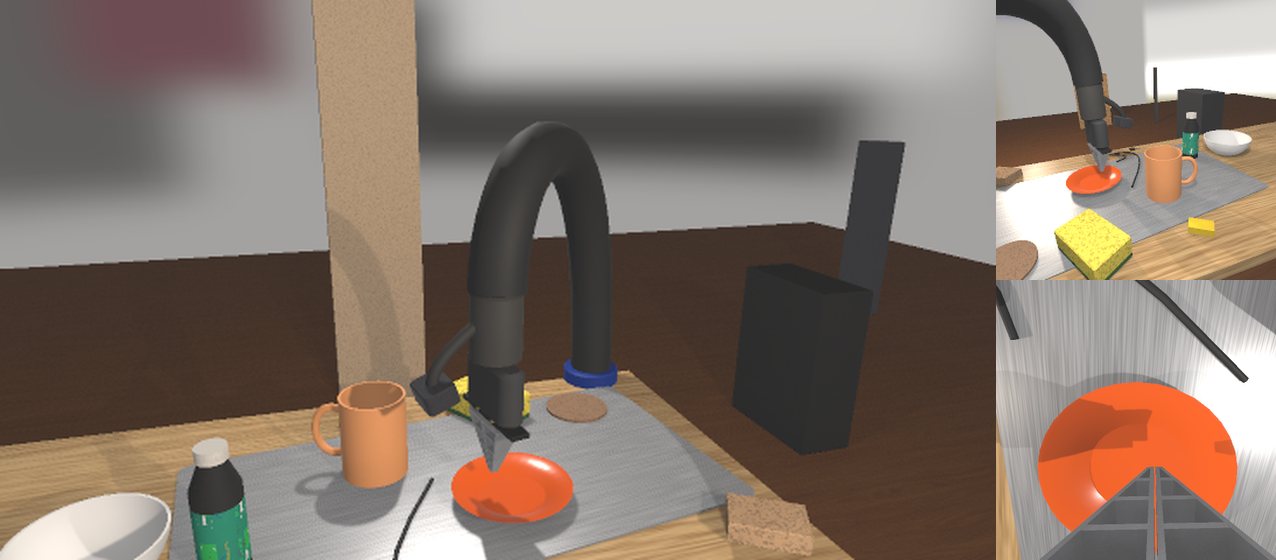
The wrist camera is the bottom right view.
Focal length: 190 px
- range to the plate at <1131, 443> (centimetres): 14.6
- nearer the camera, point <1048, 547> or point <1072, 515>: point <1072, 515>
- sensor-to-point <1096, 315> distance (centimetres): 12.5
